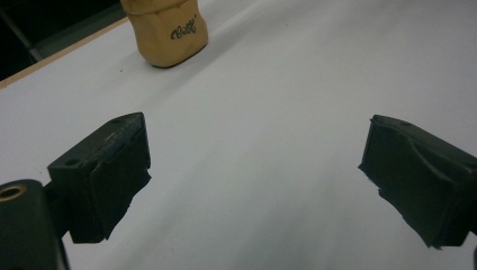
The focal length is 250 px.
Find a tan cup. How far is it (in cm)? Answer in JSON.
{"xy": [168, 23], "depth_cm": 24.7}
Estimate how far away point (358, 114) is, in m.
0.179
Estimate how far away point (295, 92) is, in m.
0.209
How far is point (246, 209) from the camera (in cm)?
14.3
